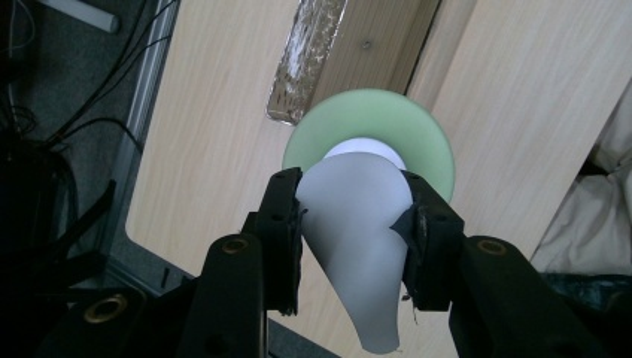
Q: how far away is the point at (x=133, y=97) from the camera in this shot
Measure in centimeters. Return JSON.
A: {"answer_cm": 137}
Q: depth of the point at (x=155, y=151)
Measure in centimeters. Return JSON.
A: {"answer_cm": 55}
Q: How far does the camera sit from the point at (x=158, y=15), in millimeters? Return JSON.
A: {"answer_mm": 1280}
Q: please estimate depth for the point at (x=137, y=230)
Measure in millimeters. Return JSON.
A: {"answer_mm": 586}
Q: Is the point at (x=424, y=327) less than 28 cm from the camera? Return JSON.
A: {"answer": false}
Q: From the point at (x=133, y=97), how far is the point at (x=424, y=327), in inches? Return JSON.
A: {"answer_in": 56}
